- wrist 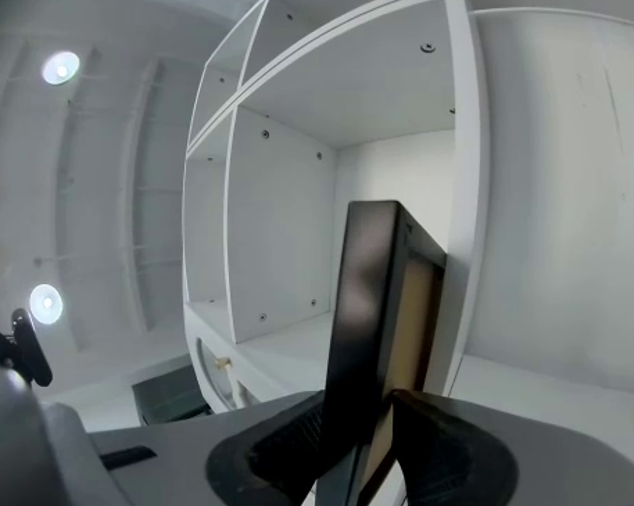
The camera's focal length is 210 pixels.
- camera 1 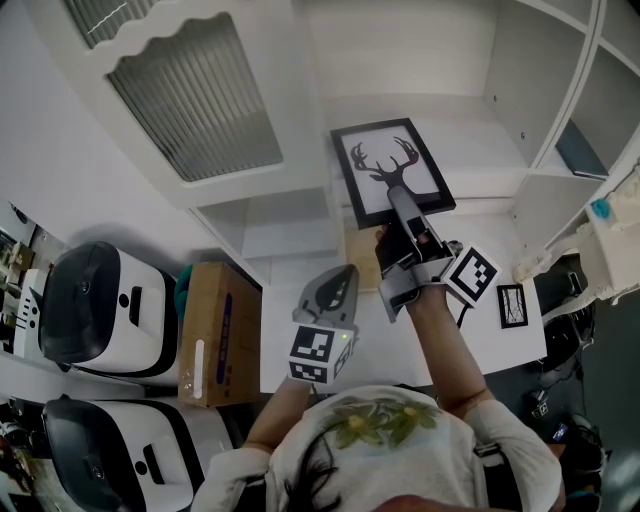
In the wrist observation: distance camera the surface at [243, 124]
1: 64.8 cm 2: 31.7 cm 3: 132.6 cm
2
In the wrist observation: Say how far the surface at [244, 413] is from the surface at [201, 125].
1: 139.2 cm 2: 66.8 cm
2
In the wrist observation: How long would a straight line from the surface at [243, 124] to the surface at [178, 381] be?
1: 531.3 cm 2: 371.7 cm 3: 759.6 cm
2
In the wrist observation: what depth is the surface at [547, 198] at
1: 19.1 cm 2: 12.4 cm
1
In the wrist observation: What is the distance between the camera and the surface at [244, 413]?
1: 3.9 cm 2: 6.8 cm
2
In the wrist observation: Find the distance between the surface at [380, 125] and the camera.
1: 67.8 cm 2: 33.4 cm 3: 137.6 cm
2
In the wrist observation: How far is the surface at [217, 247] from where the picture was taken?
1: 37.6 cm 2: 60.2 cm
2
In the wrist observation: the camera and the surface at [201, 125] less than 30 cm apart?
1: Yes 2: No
2
